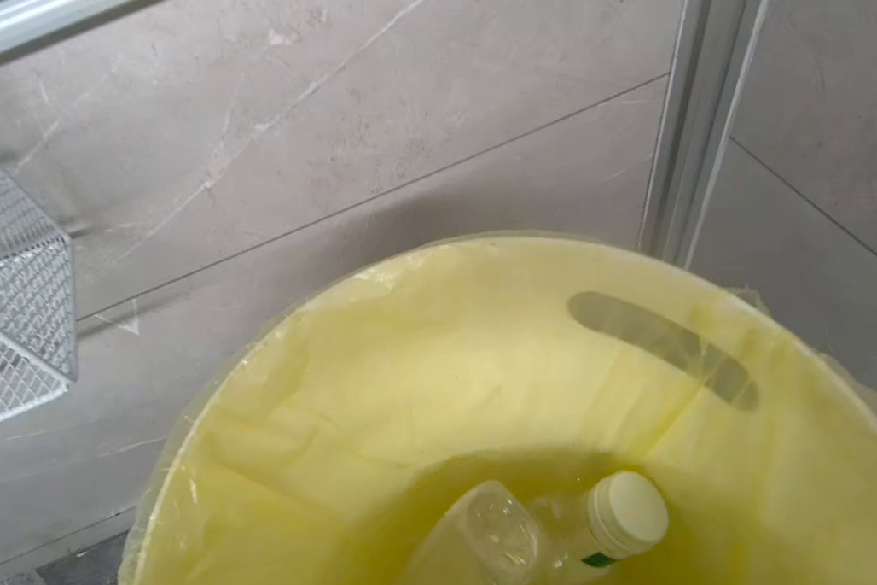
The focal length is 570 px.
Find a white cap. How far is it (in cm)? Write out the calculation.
Position in the image: (625, 500)
Edge pixels: (590, 531), (661, 496)
Apparent span = sqrt((661 - 590)^2 + (531 - 496)^2) = 79 px
True span ≈ 4.4 cm
Distance = focal length * true span / apparent span = 570 * 4.4 / 79 = 31.7 cm
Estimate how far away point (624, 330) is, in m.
0.28
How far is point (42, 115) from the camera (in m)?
0.31
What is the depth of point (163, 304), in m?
0.42
